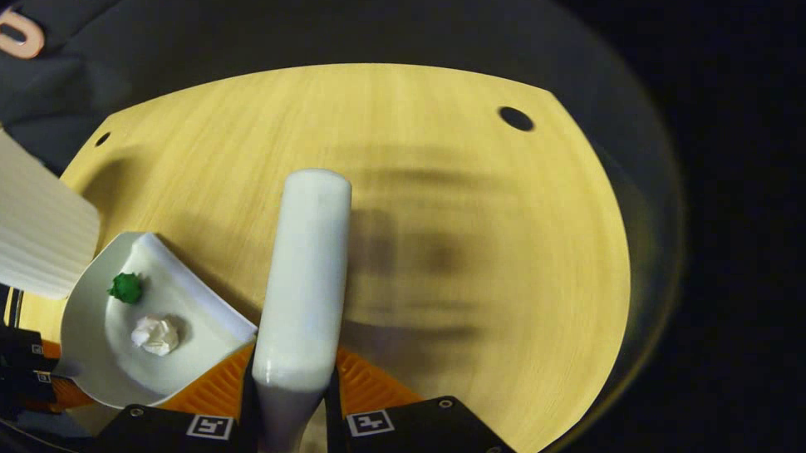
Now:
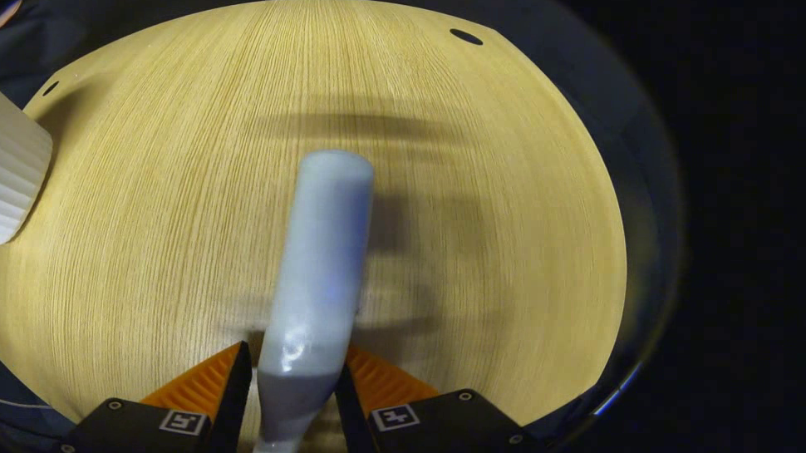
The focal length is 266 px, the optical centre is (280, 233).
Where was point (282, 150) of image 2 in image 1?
hidden
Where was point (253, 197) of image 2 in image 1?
hidden
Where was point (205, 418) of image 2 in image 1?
on the gripper
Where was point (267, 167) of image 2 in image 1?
hidden
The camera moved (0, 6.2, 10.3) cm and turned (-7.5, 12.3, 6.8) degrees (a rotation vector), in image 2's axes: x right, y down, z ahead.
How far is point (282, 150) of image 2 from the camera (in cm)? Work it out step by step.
In image 1: hidden, so can't triangulate
Depth by eye ≈ 17.9 cm
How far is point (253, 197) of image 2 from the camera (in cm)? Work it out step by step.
In image 1: hidden, so can't triangulate
Depth by eye ≈ 17.0 cm
